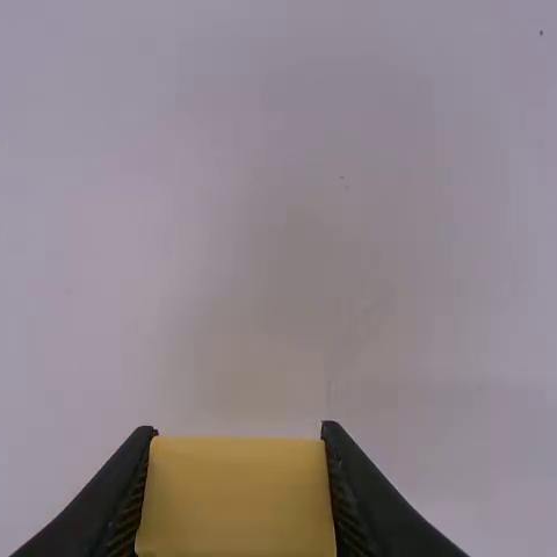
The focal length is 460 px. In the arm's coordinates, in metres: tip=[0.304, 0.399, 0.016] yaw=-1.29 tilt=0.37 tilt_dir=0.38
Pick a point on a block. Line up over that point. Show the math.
Block: at (238, 499)
Where the gripper would land: (235, 450)
Error right in the picture ≈ 0.001 m
Error up in the picture ≈ 0.000 m
Picture right, in the arm's axes = (cos(yaw), sin(yaw)) = (cos(-1.29), sin(-1.29)) = (0.277, -0.961)
Picture up, in the arm's axes = (-sin(yaw), cos(yaw)) = (0.961, 0.277)
Move = error right × picture right + error up × picture up = 0.001 × (0.277, -0.961) + 0.000 × (0.961, 0.277) = (0.000, -0.001) m
Goal = tip + move = (0.304, 0.399) + (0.000, -0.001) = (0.304, 0.398) m
Distance to move = √(0.000² + (-0.001)²) = 0.001 m
Lined up before the move (within 0.02 m)? 0.001 < 0.02, so yes
